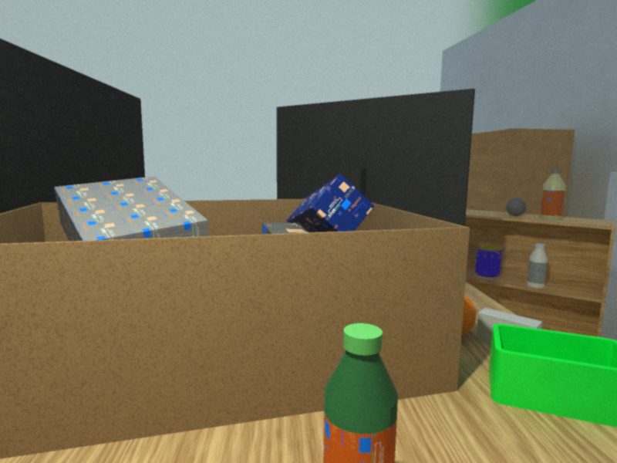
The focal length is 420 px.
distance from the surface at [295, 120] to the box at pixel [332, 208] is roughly 58.7 centimetres
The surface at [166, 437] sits 45.6 centimetres from the camera.
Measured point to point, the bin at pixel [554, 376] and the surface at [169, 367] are 44.6 centimetres apart.
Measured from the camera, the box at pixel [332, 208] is 60.8 centimetres away.
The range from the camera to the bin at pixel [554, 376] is 49.6 centimetres.
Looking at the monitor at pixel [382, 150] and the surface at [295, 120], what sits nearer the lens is the monitor at pixel [382, 150].
